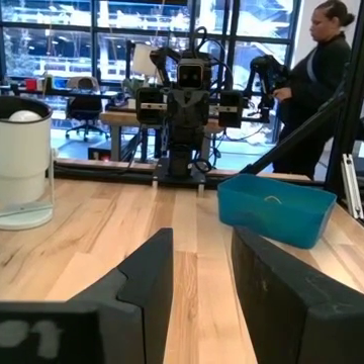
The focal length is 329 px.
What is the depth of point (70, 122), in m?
4.187
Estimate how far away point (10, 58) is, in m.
4.098
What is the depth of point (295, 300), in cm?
6.3
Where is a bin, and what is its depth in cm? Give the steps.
Pixel: (275, 208)
Opposite edges: (218, 199), (327, 221)
Span in pixels = √((327 − 218)² + (221 − 199)²) = 111 px
Actual span ≈ 17.9 cm
Depth = focal length × actual span / span in pixels = 329 × 17.9 / 111 = 53.1 cm
